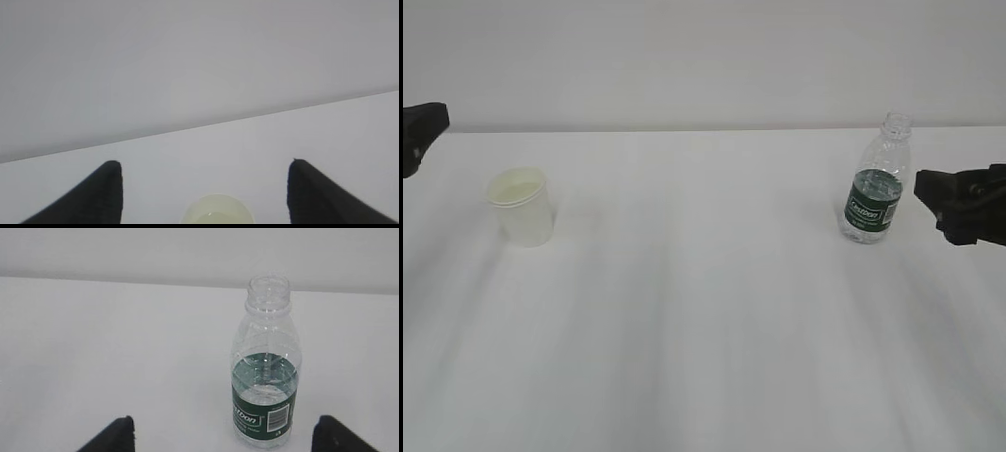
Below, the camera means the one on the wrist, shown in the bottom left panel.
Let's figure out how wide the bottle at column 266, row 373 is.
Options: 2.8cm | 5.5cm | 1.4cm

5.5cm

